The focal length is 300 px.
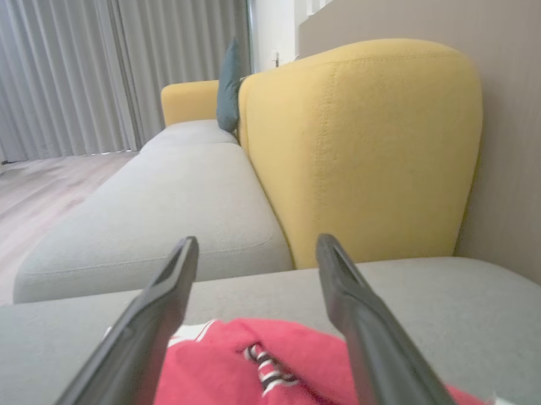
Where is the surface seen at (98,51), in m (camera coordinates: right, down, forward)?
(-1.838, -1.618, 3.107)

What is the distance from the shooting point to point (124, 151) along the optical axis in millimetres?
3470

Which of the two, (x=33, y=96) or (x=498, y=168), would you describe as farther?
(x=33, y=96)

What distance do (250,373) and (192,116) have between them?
273.4cm

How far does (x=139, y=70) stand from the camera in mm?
3256

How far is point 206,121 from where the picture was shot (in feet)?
7.578

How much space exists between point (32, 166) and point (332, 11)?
3372 millimetres

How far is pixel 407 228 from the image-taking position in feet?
1.761

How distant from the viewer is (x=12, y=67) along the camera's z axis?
9.813ft

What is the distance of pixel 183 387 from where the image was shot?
0.183 m

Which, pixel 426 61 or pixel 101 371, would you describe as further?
pixel 426 61

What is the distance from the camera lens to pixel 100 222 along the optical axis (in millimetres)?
645

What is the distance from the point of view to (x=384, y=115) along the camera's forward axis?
46.2 cm

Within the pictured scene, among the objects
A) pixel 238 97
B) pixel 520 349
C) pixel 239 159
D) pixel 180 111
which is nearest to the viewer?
pixel 520 349

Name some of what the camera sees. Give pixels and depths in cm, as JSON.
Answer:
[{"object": "red cloth", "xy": [229, 377], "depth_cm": 19.2}]

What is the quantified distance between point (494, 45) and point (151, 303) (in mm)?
648

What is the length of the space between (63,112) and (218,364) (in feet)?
13.044

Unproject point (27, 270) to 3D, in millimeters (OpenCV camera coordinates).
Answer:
(-463, 129, 521)
